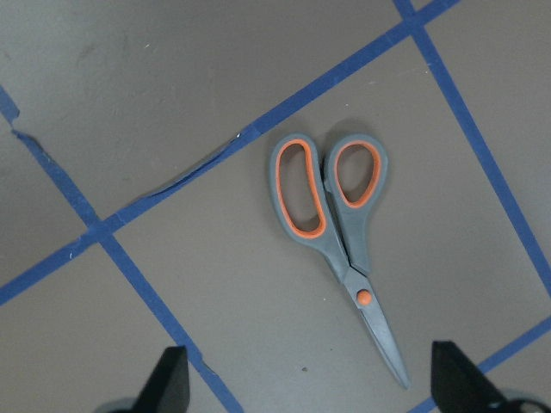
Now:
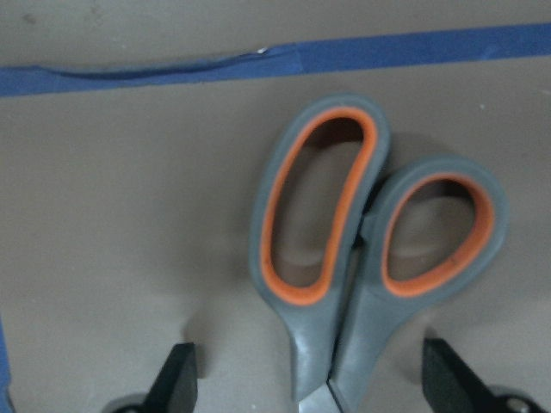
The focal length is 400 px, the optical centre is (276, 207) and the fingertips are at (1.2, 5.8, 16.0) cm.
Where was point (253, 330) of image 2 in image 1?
[302, 262]
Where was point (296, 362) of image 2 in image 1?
[331, 263]
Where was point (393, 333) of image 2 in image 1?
[367, 226]
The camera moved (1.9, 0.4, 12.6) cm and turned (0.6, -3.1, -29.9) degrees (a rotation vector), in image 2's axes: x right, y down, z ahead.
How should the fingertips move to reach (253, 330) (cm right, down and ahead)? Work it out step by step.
Match in image 1: (302, 262)
Lens distortion: small
Corrected for the turn = (302, 262) rotated by (-0.6, 3.1, 29.9) degrees = (291, 277)
Disparity in y = 277 - 330 = -53 px
Pixels from centre = 277 - 207 = 70 px
Depth = (focal length * move down - pixels from centre * move ahead) / disparity = (400 * 0.4 - 70 * 12.6) / (-53) = (160 - 882) / (-53) = -722 / (-53) = 13.6 cm
Right of the camera = (x - centre x) * depth / focal length = (253 - 276) * 13.6 / 400 = -0.8 cm
Down from the camera = (y - centre y) * depth / focal length = (330 - 207) * 13.6 / 400 = 4.2 cm
From the fingertips = (right, down, depth) - fingertips = (-0.8, 4.2, 13.6) - (1.2, 5.8, 16.0) = (-2.0, -1.6, -2.4) cm
Between the fingers? no
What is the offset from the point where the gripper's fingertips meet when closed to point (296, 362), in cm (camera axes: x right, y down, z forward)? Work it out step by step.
Match in image 1: (331, 263)
Lens distortion: small
Corrected for the turn = (331, 263) rotated by (-0.6, 3.1, 29.9) degrees = (316, 293)
Disparity in y = 293 - 362 = -69 px
Pixels from centre = 293 - 207 = 86 px
Depth = (focal length * move down - pixels from centre * move ahead) / disparity = (400 * 0.4 - 86 * 12.6) / (-69) = (160 - 1083.6) / (-69) = -923.6 / (-69) = 13.4 cm
Right of the camera = (x - centre x) * depth / focal length = (296 - 276) * 13.4 / 400 = 0.7 cm
Down from the camera = (y - centre y) * depth / focal length = (362 - 207) * 13.4 / 400 = 5.2 cm
From the fingertips = (right, down, depth) - fingertips = (0.7, 5.2, 13.4) - (1.2, 5.8, 16.0) = (-0.5, -0.6, -2.6) cm
Between the fingers? maybe
